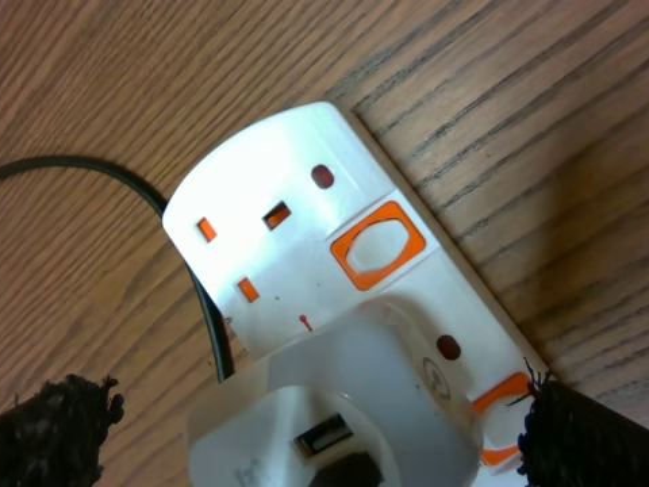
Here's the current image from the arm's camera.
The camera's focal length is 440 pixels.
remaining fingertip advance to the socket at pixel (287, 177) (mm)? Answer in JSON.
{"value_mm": 43}
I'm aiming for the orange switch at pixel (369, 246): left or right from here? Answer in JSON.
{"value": "right"}
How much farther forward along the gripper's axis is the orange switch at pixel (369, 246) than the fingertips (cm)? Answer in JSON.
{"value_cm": 3.2}
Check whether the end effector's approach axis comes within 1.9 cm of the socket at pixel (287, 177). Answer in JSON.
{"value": false}
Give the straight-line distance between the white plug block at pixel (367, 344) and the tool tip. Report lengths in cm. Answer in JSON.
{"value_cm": 1.8}
